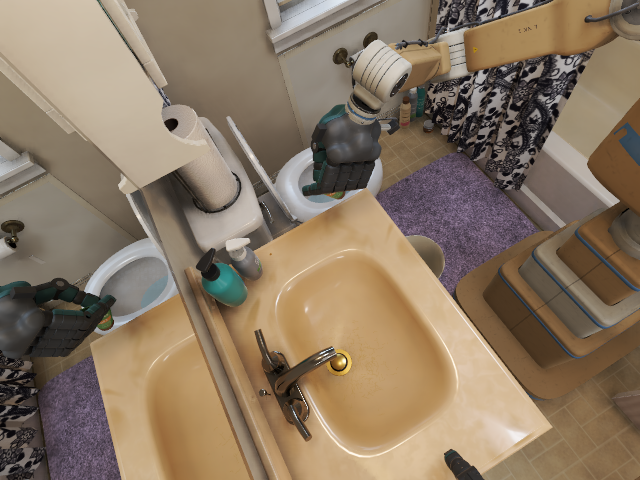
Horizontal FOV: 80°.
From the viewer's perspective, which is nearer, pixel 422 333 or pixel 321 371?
pixel 422 333

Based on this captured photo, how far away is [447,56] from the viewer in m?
0.783

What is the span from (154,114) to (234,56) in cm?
85.1

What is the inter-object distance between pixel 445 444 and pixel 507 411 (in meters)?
0.134

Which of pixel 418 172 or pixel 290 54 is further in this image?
pixel 418 172

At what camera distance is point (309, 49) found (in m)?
1.515

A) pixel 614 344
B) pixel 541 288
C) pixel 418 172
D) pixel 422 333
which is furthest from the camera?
pixel 418 172

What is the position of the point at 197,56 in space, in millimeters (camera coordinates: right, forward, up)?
(-424, 1319, 635)

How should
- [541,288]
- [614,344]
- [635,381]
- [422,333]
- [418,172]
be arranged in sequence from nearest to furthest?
[422,333] → [541,288] → [614,344] → [635,381] → [418,172]

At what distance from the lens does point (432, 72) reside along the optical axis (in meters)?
0.770

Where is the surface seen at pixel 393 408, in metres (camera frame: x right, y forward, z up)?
(0.159, 0.822, -0.363)

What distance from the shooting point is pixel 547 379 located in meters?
1.285

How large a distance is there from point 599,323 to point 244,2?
4.618 feet

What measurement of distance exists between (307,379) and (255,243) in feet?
1.646

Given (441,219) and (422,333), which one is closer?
(422,333)

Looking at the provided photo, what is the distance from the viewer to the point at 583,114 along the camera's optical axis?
6.167 feet

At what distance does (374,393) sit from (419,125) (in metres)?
1.618

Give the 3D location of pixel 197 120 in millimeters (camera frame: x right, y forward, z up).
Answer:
(-285, 887, 278)

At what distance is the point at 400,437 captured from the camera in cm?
73.5

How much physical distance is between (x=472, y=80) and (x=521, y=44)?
0.937m

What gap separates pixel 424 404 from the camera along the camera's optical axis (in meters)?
0.784

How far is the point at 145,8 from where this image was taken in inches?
44.54

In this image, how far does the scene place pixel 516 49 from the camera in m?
0.724
